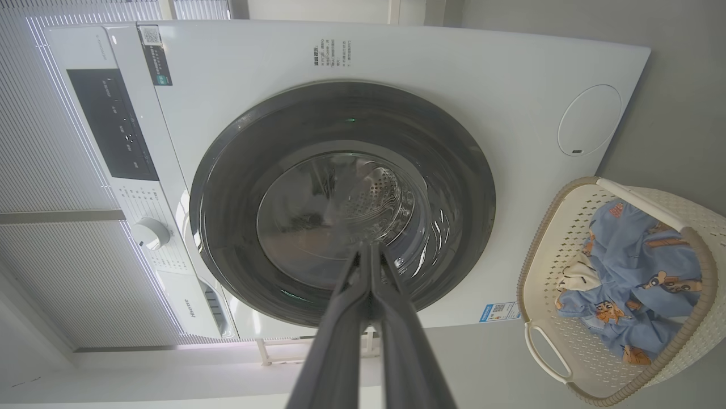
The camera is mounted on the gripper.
Along the camera's viewing axis, the white washing machine @ (510, 73) is 380 mm out.
In this image, the depth of the cream basket @ (545, 273) is roughly 507 mm.
Between the dial @ (150, 233) and the blue printed clothes @ (640, 273), the one that comes first in depth is the blue printed clothes.
The point at (578, 231) lies at roughly 464 mm from the camera.
The point at (88, 52) has a depth from the camera of 327 mm.
The actual distance between the dial @ (150, 233) and the cream basket @ (545, 273) is close to 692 mm.
